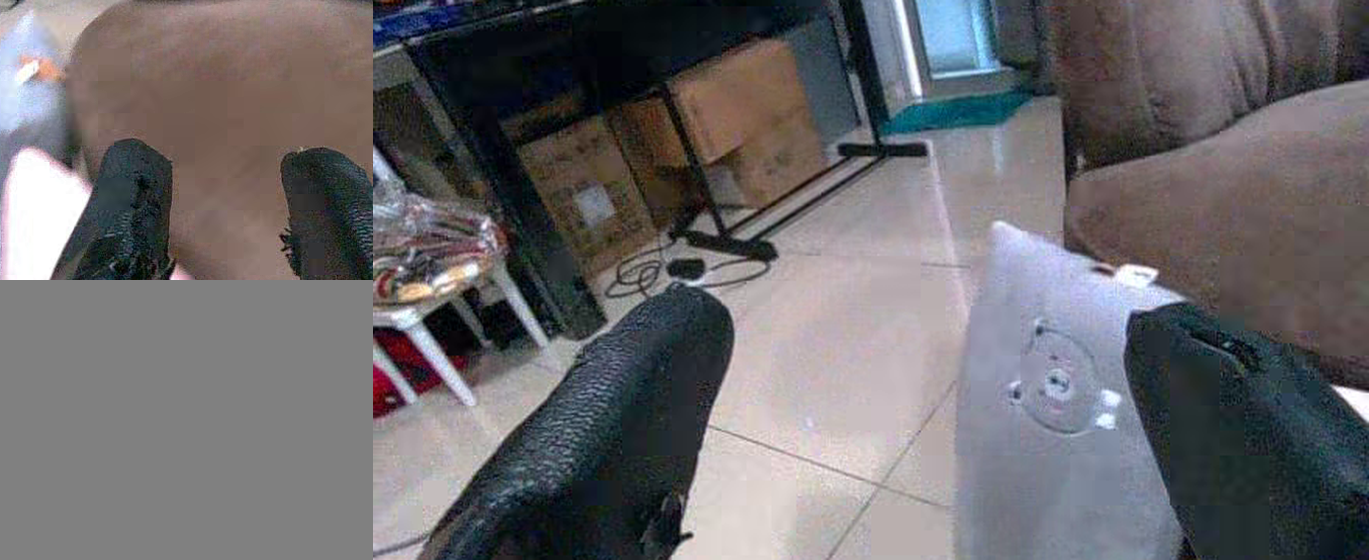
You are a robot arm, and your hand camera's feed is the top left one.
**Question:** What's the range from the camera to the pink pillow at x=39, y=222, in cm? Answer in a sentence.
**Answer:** In camera coordinates, the pink pillow at x=39, y=222 has a depth of 33.2 cm.

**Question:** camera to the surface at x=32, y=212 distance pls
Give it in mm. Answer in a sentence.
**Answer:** From the lens, the surface at x=32, y=212 is about 341 mm away.

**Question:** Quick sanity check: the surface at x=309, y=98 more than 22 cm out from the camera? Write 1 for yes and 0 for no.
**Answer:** 1

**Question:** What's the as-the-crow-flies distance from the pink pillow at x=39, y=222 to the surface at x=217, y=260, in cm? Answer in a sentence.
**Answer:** From the pink pillow at x=39, y=222 to the surface at x=217, y=260 it is 14.6 cm.

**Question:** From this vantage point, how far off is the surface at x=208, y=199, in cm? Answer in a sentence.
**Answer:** The camera sees the surface at x=208, y=199 at a depth of 32.3 cm.

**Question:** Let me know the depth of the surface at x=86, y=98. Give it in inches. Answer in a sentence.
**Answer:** The estimated depth of the surface at x=86, y=98 from the camera is 17.2 in.

